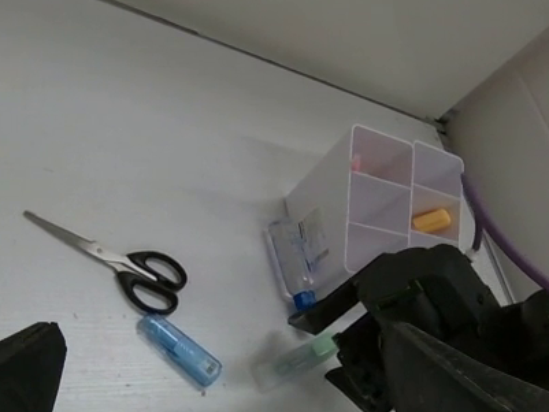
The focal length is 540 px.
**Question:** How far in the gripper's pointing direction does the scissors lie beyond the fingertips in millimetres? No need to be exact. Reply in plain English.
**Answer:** 230 millimeters from the fingertips.

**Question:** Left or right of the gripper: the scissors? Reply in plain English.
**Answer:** Left, judging by the image.

